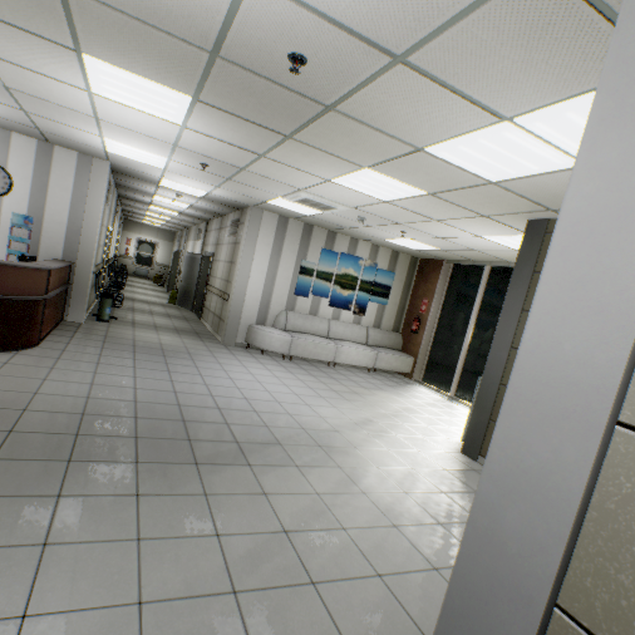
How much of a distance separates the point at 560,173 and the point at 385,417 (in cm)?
418

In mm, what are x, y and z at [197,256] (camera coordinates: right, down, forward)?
(-4266, -2131, 14274)

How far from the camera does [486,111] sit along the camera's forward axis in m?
3.04

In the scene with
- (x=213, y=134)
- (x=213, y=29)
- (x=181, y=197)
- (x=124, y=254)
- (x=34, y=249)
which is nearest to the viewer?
(x=213, y=29)

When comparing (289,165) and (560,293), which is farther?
(289,165)

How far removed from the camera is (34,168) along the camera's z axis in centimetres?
756

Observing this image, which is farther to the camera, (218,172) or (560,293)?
(218,172)

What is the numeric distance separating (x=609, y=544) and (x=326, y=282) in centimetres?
959

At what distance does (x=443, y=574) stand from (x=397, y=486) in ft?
4.13

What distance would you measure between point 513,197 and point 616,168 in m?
4.03

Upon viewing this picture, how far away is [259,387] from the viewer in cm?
655

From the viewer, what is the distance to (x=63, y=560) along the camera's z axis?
2.11 metres

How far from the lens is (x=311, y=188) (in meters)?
6.46

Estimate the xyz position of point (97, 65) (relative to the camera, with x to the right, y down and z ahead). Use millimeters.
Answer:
(-2022, -2296, 3753)

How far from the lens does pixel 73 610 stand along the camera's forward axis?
183 cm

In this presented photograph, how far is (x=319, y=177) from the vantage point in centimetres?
574

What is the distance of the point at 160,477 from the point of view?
10.4 feet

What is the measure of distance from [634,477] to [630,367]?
0.26 metres

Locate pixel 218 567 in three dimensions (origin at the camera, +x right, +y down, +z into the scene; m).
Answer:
(-0.60, 1.52, 2.34)

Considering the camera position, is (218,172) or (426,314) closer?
(218,172)

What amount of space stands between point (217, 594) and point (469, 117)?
12.0 ft

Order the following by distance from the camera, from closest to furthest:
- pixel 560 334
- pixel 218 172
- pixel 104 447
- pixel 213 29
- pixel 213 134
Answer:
pixel 560 334 → pixel 213 29 → pixel 104 447 → pixel 213 134 → pixel 218 172

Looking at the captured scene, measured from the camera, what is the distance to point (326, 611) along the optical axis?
7.23 ft
